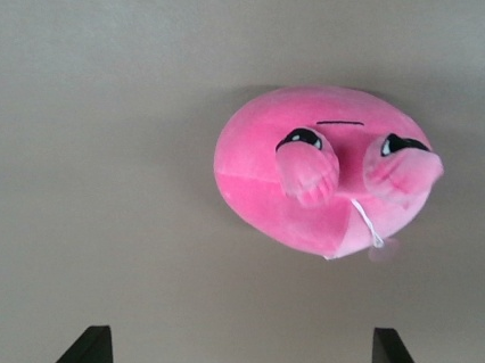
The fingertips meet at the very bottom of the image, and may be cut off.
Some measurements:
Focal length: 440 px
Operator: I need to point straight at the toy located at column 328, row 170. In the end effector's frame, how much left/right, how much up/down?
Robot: Move 45 mm to the right and 63 mm up.
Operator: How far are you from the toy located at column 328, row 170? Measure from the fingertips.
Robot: Around 134 mm, I'd say.
